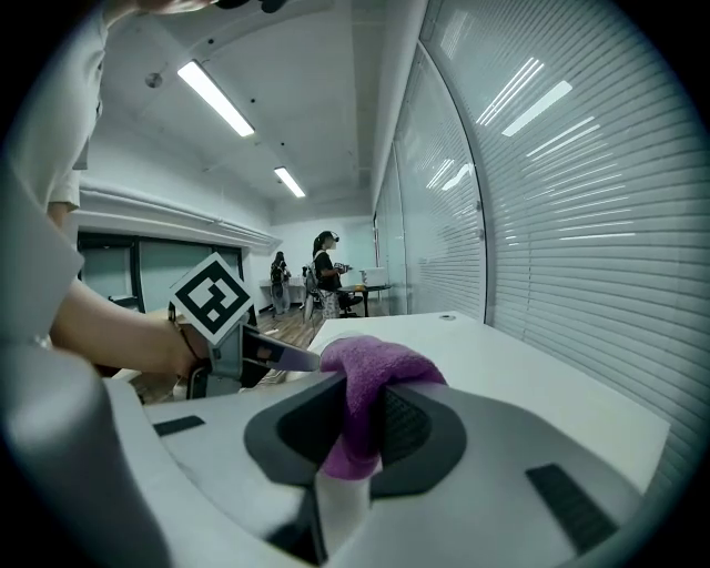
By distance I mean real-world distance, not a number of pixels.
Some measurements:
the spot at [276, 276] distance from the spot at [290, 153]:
271.8 centimetres
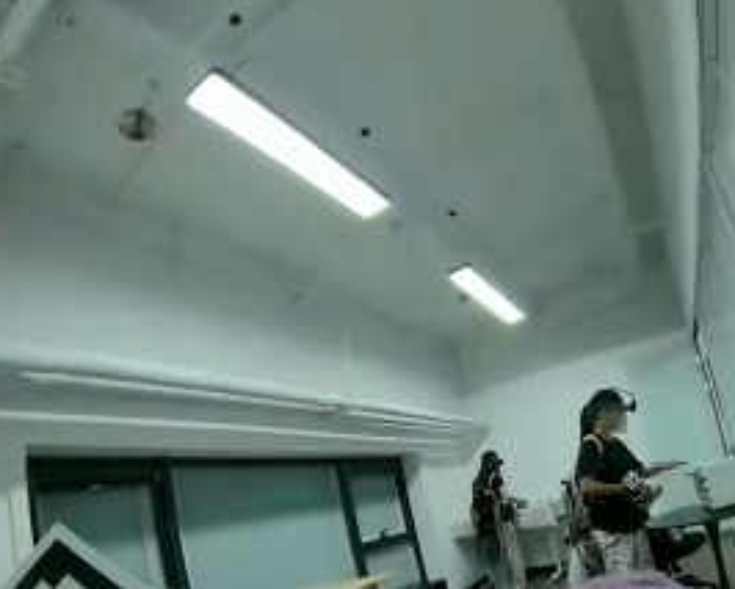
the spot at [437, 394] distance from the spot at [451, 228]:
214.0 centimetres
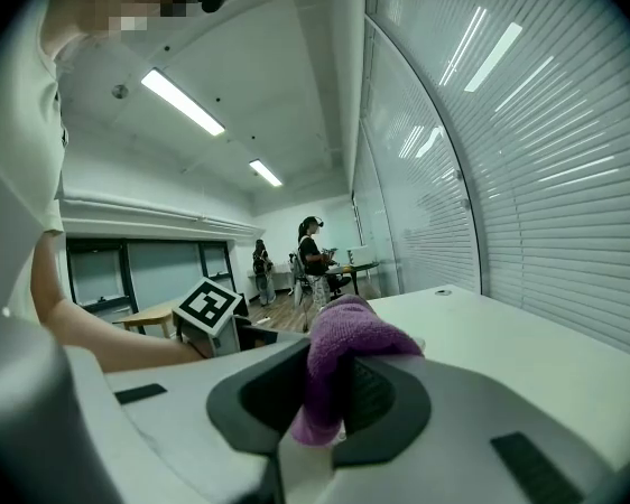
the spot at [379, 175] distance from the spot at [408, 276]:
98.8 centimetres
